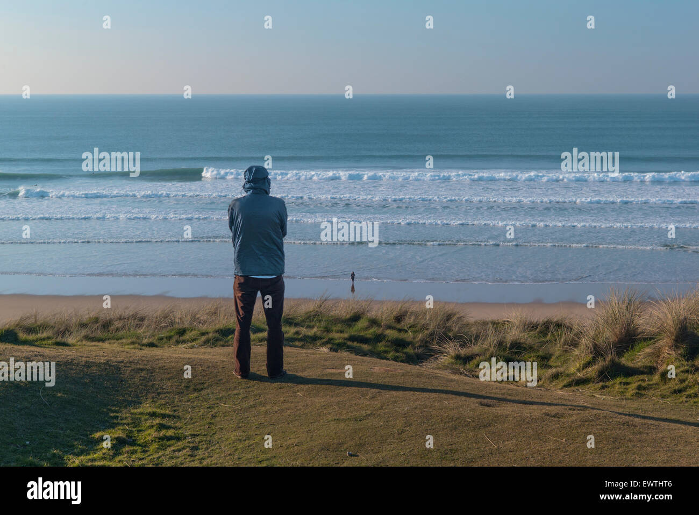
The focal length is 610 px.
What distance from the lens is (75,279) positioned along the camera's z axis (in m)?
16.0

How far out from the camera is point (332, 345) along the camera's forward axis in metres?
8.70

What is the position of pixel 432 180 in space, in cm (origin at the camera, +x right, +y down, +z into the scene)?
(481, -450, 3550)

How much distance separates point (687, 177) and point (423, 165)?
16.6m

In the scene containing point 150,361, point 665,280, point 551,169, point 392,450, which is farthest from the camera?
point 551,169

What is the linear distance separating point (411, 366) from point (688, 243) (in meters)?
15.9

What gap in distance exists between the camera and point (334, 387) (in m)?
5.96

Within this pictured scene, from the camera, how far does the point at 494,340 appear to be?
874 centimetres

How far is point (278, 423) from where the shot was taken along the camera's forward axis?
5043 millimetres

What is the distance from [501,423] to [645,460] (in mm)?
1078

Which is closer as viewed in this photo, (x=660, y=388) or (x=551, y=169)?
(x=660, y=388)

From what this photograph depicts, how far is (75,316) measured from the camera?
9.99 meters

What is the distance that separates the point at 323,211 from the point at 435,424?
21.6 metres

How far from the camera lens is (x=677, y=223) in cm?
2273

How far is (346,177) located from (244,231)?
31.1 meters

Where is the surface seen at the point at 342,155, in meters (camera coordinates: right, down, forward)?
(-0.56, -8.49, 50.75)

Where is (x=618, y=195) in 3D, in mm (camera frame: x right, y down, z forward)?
(12832, -2935, 29031)

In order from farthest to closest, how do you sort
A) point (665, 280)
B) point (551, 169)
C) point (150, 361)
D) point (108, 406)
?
point (551, 169) > point (665, 280) > point (150, 361) > point (108, 406)

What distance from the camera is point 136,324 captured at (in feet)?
31.9

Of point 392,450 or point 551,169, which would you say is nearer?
point 392,450

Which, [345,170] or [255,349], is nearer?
[255,349]
